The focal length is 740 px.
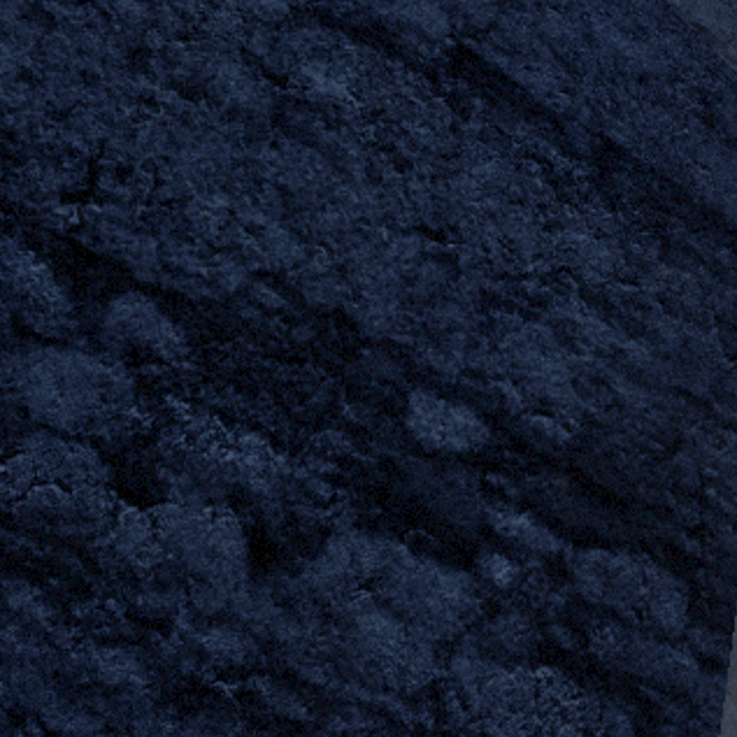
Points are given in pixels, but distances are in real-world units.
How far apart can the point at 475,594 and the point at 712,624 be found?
26.6 inches

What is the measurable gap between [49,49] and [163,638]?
1.32 metres

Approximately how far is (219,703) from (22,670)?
0.39 metres

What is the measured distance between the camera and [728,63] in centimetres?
258

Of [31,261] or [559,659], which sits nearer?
[31,261]

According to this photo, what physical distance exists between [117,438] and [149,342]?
8.5 inches

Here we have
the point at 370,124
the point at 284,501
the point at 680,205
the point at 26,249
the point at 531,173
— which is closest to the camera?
the point at 26,249

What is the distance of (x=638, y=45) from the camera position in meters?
2.42

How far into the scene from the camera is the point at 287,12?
1875 mm

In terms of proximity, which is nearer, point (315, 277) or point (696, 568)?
point (315, 277)

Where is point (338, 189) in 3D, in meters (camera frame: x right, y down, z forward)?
(-0.08, -0.46, 1.87)

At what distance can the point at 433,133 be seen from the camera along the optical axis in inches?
79.7

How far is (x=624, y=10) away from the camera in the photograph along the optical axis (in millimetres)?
2421

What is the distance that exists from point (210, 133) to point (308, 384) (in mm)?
655

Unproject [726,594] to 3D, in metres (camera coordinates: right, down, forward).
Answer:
(0.88, 0.54, 2.20)

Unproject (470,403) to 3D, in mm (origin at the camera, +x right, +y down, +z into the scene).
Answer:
(237, 71, 1947)

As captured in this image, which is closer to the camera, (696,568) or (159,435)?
(159,435)

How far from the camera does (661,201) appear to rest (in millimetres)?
2341

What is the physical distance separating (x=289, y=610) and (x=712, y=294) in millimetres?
1540

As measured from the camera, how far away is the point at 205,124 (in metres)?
1.73

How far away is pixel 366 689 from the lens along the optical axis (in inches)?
68.1

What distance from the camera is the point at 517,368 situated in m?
2.02

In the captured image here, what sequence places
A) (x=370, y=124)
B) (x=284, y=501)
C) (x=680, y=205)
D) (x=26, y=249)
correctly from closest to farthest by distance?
(x=26, y=249) < (x=284, y=501) < (x=370, y=124) < (x=680, y=205)
